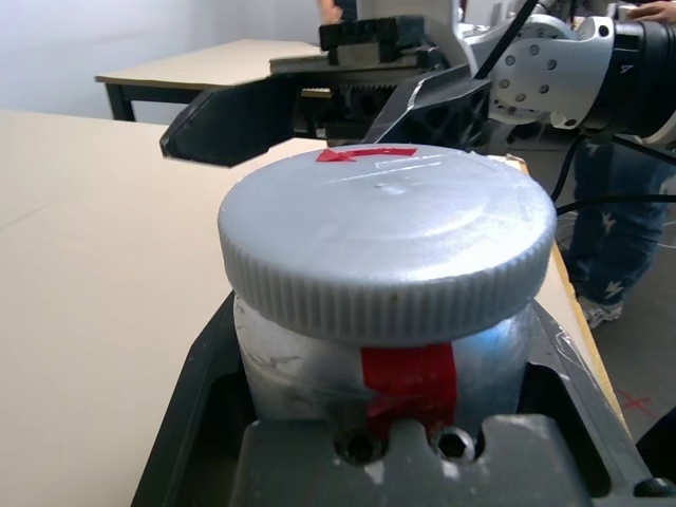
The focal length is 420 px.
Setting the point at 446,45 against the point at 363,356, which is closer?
the point at 363,356

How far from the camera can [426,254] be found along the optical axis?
0.208 feet

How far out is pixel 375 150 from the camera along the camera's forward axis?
10.1 centimetres

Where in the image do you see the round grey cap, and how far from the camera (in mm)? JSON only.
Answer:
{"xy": [388, 248], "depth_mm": 65}

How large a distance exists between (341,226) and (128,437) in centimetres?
24.4

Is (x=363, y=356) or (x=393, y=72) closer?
(x=363, y=356)

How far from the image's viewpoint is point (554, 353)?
8.1 centimetres

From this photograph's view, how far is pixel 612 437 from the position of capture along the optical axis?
0.07m

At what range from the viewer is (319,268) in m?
0.06

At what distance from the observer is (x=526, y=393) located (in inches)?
3.26

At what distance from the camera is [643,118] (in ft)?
0.76

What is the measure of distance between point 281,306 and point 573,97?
9.61 inches

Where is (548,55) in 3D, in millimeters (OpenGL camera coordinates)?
(117, 113, -231)

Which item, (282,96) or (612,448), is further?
(282,96)

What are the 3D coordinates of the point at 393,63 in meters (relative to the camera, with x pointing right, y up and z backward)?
(0.025, 0.089, -0.191)

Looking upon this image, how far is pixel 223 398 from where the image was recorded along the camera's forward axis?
8.1cm

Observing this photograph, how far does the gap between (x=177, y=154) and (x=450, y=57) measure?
13.7 cm
